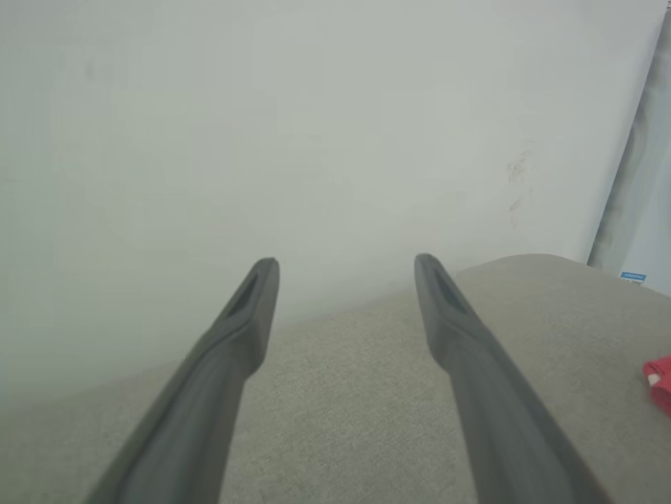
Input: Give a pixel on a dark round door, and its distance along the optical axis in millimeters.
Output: The camera can't see the dark round door from here.
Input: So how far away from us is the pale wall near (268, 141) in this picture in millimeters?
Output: The pale wall near (268, 141) sits about 444 mm away.
